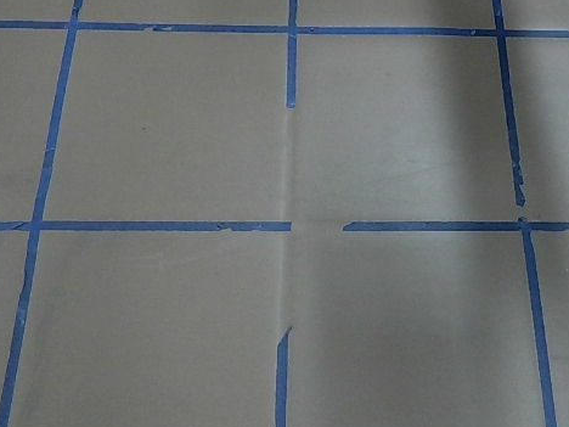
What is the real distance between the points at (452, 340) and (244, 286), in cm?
20.6
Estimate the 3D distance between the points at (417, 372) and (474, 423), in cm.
6.7
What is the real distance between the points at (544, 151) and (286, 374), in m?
0.354
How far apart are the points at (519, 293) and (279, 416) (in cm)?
25.7
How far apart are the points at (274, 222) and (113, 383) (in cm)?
21.1
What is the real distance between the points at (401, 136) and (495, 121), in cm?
10.6
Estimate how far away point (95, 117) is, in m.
0.904
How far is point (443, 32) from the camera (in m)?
0.980
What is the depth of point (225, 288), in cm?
81.8
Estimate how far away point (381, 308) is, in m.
0.817
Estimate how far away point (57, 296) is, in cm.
80.5
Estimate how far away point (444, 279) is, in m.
0.834
